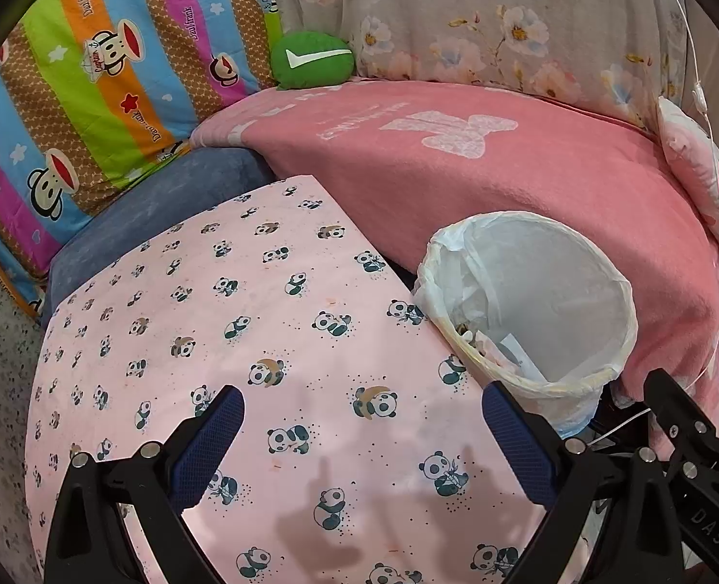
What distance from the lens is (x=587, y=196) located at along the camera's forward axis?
316 millimetres

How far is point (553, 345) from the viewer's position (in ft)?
1.250

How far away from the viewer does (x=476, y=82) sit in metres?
0.784

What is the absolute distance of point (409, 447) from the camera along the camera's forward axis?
19.4cm

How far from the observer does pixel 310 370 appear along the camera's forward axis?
248mm

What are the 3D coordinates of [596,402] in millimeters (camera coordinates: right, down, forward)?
(249, 114, 222)

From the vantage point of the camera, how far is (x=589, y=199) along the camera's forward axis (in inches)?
12.24

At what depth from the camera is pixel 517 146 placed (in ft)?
1.387

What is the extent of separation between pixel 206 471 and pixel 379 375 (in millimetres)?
175

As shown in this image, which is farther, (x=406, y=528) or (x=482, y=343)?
(x=482, y=343)

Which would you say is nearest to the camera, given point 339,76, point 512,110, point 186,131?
point 512,110

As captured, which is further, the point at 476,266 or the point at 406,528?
the point at 476,266

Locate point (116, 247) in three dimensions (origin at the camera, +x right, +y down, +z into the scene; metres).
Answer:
(-0.563, -0.109, 0.513)

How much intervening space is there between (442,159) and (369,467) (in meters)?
0.410

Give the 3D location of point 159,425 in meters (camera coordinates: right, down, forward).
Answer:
(-0.198, 0.129, 0.222)

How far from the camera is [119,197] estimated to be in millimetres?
727

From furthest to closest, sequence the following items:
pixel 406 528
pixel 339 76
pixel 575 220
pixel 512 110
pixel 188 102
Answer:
pixel 339 76, pixel 188 102, pixel 512 110, pixel 575 220, pixel 406 528

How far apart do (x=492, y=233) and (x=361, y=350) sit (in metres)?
0.231

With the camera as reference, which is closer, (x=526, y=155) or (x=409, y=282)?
(x=526, y=155)

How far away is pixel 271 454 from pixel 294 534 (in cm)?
6.8

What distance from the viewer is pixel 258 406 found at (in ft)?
0.754

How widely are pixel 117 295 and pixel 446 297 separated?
0.502 m

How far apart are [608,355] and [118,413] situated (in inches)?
20.30
